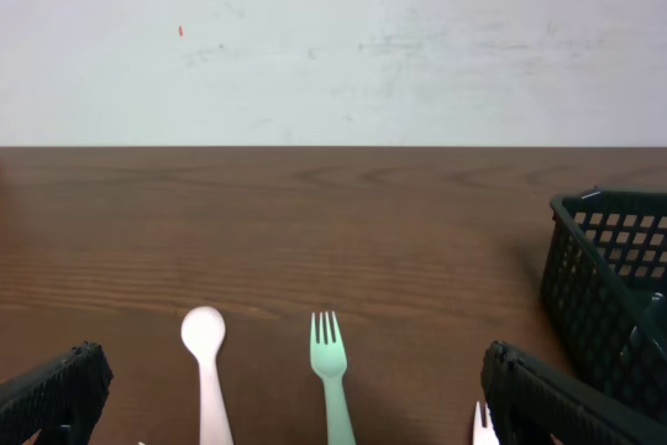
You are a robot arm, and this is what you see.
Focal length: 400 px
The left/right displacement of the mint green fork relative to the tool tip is 27 mm right.
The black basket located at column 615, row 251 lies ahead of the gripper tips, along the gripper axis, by 213 mm.
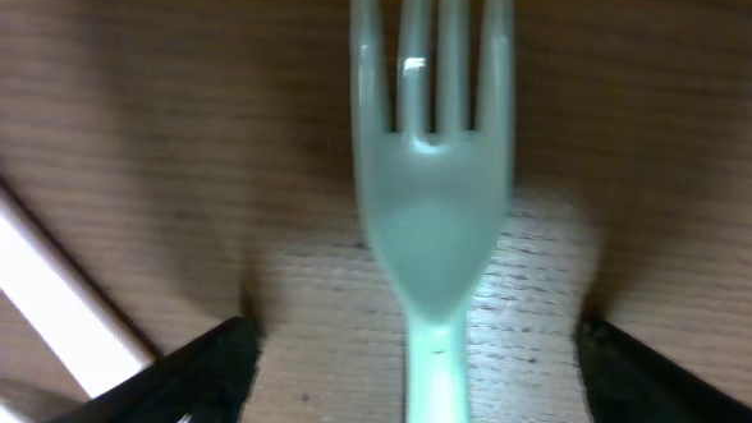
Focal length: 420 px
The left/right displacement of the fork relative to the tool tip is 4 mm right.
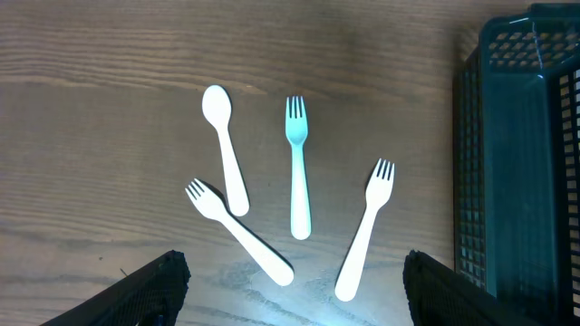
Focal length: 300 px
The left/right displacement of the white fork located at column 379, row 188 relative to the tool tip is 96 mm right.
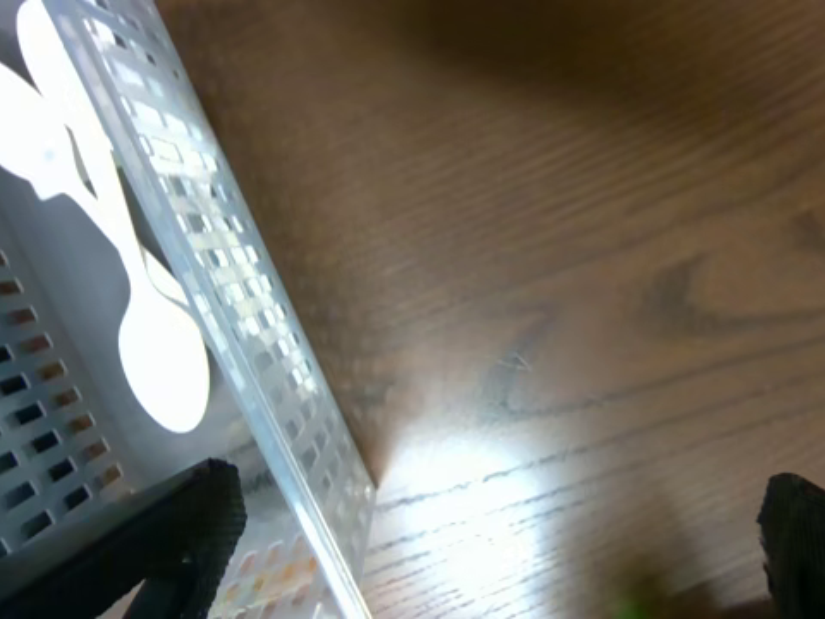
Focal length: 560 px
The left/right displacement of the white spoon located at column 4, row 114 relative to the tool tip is 206 mm left.
